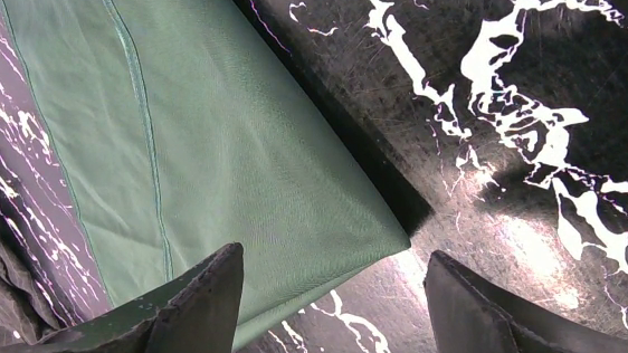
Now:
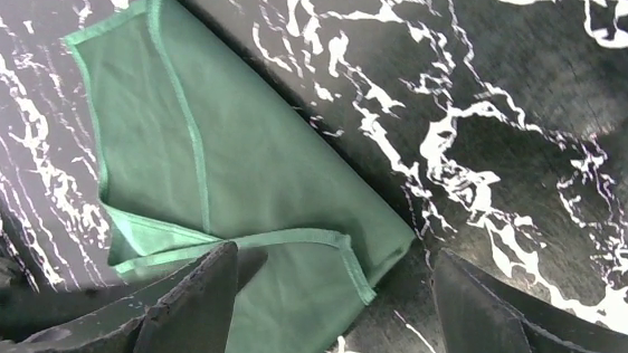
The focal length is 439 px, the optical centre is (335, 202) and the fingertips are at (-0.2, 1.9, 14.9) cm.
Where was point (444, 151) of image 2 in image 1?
[499, 69]
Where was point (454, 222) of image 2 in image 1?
[503, 178]
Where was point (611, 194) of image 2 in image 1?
out of view
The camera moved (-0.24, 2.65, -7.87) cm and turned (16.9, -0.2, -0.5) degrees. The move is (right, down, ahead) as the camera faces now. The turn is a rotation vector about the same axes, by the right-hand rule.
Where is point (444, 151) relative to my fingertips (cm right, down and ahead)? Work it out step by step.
In image 1: (499, 69)
Lens distortion: small
Without the rotation = (499, 69) rotated by (-16.9, 0.2, 0.5) degrees = (494, 204)
Shift in y = 204 - 151 = 53 px
Pixels from centre = 204 - 202 = 2 px
Depth = (focal length × move down - pixels from centre × move ahead) / shift = (439 × 2.65 - 2 × (-7.87)) / 53 = (1163.35 - (-15.74)) / 53 = 1179.09 / 53 = 22.2 cm
Right of the camera = (x - centre x) × depth / focal length = (444 - 335) × 22.2 / 439 = 5.5 cm
Down from the camera = (y - centre y) × depth / focal length = (151 - 202) × 22.2 / 439 = -2.6 cm
From the fingertips = (right, down, depth) - fingertips = (5.5, -2.6, 22.2) - (-0.2, 1.9, 14.9) = (5.7, -4.5, 7.3) cm
Is that point where the fingertips would close? no
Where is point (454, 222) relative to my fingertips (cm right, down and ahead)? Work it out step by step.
In image 1: (503, 178)
Lens distortion: small
Without the rotation = (503, 178) rotated by (-16.9, 0.2, 0.5) degrees = (509, 311)
Shift in y = 311 - 222 = 89 px
Pixels from centre = 311 - 202 = 109 px
Depth = (focal length × move down - pixels from centre × move ahead) / shift = (439 × 2.65 - 109 × (-7.87)) / 89 = (1163.35 - (-857.83)) / 89 = 2021.18 / 89 = 22.7 cm
Right of the camera = (x - centre x) × depth / focal length = (454 - 335) × 22.7 / 439 = 6.2 cm
Down from the camera = (y - centre y) × depth / focal length = (222 - 202) × 22.7 / 439 = 1.0 cm
From the fingertips = (right, down, depth) - fingertips = (6.2, 1.0, 22.7) - (-0.2, 1.9, 14.9) = (6.4, -0.9, 7.8) cm
Is that point where the fingertips would close? no
